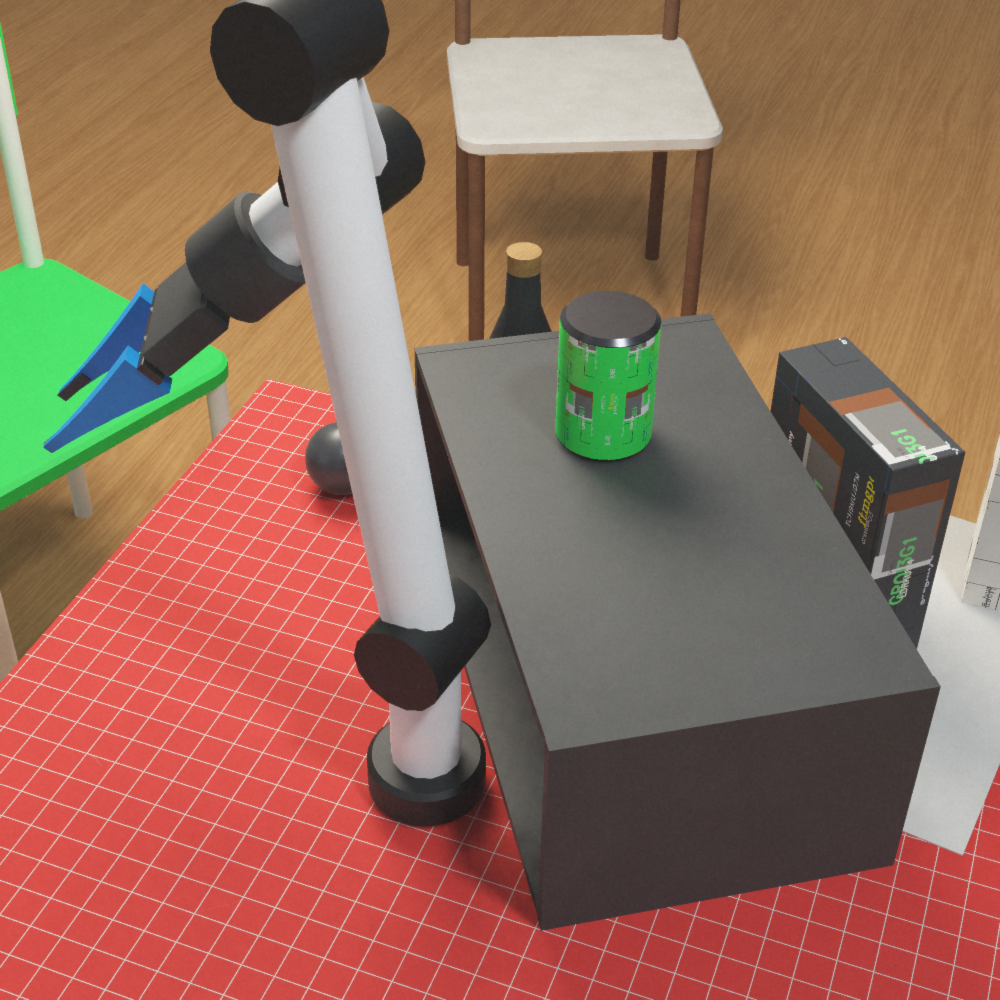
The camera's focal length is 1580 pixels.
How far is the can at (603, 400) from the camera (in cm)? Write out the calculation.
True size ≈ 12.6 cm
Endpoints: (599, 460), (613, 291)
Size in pixels = sqrt((613 - 599)^2 + (460 - 291)^2) = 170 px
Depth = focal length * true size / size in pixels = 1580 * 12.6 / 170 = 117.1 cm
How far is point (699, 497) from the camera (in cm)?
116.1
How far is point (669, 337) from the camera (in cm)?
132.8
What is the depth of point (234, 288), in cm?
103.9
